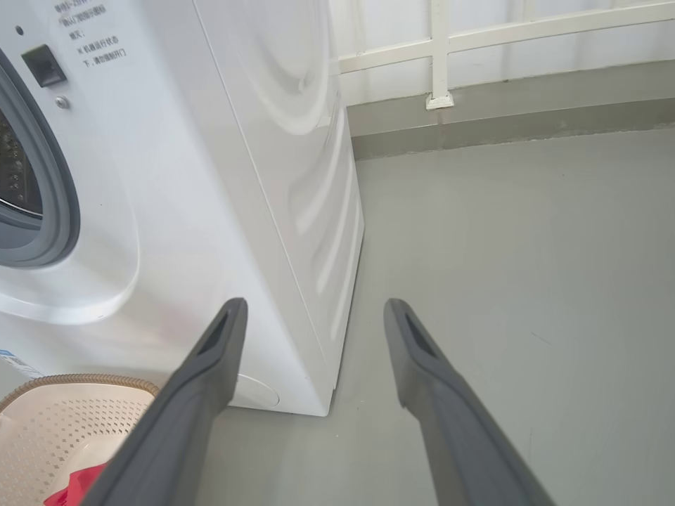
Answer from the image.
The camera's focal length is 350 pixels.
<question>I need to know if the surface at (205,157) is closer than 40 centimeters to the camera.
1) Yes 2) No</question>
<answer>1)</answer>
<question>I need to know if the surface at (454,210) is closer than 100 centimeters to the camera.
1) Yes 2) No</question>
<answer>1)</answer>
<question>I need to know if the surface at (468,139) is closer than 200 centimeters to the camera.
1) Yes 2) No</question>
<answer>1)</answer>
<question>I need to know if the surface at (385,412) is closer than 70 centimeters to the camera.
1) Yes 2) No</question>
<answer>1)</answer>
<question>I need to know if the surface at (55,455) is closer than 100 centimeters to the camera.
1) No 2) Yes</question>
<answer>2)</answer>
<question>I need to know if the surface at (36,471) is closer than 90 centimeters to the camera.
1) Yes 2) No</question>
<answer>1)</answer>
